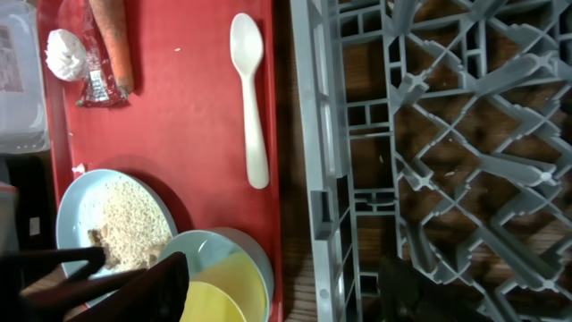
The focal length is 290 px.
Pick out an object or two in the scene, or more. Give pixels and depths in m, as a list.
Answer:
- large grey plastic dishwasher rack [429,134]: 0.228 m

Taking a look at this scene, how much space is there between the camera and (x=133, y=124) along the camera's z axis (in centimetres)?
32.5

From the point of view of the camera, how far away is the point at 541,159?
20.7 centimetres

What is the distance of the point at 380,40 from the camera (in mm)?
231

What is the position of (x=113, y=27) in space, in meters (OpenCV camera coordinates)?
(-0.174, -0.136, 0.294)

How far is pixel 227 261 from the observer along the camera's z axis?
25.2 cm

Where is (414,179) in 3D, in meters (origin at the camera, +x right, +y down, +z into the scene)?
(0.103, 0.015, 0.228)

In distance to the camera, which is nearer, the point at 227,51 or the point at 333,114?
the point at 333,114

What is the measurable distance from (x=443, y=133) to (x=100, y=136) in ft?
1.190

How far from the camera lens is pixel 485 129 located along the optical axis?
216mm

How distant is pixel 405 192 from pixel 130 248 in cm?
29.8

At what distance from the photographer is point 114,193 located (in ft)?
1.102

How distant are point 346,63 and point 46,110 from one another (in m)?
0.364

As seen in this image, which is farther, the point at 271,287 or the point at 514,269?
the point at 271,287

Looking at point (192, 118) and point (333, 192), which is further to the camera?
point (192, 118)

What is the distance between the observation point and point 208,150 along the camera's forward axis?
296 mm

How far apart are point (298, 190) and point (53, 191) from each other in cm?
34.0

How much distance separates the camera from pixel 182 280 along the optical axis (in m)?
0.090
